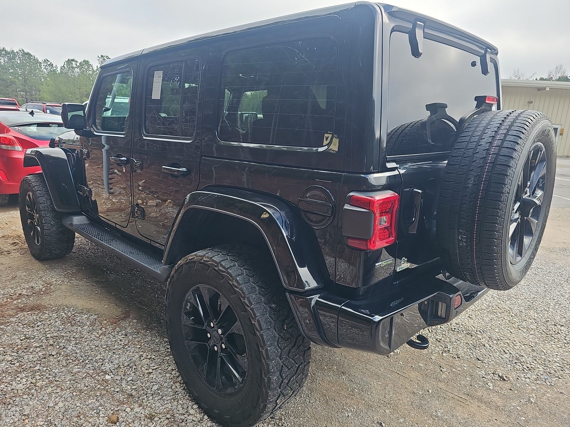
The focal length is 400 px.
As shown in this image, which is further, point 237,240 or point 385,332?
point 237,240

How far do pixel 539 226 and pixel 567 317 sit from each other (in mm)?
1599

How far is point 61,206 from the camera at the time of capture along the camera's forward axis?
146 inches

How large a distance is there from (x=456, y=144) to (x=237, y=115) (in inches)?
44.5

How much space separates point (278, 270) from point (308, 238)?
0.20 meters

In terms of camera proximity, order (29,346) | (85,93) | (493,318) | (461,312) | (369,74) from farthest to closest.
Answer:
(85,93), (493,318), (29,346), (461,312), (369,74)

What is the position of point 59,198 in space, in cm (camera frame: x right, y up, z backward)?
(-211, 14, -369)

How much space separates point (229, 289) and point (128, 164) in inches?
61.5

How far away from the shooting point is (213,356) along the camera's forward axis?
7.06ft

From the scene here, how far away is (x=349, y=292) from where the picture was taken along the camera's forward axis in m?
1.77

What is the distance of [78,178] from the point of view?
12.3 feet

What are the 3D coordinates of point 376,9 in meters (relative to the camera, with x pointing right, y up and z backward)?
(0.38, 0.85, -1.64)

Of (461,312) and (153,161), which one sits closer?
(461,312)

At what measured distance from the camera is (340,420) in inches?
85.8

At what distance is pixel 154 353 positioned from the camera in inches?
106

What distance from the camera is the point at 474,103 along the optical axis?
242 centimetres

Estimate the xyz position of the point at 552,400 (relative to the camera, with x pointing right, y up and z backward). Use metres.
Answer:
(1.59, -1.11, -2.37)

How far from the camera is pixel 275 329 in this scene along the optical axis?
185 centimetres

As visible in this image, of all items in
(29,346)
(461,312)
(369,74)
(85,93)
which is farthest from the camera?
(85,93)

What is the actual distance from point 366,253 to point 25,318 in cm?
277

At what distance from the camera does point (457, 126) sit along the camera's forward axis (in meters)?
2.08

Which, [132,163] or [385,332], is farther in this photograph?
[132,163]

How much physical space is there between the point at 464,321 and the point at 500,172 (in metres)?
2.00
